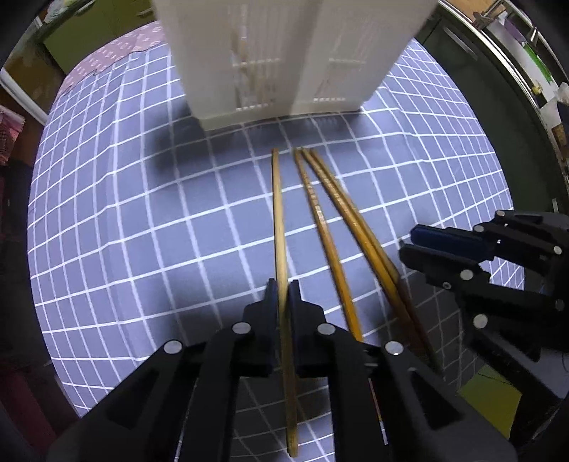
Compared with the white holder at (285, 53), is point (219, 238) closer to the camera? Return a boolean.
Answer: False
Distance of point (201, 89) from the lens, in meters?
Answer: 0.096m.
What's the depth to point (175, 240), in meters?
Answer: 0.128m.
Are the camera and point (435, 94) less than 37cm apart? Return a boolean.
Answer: True
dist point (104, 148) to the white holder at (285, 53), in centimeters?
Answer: 16.2cm.
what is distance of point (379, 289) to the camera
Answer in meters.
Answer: 0.137m.
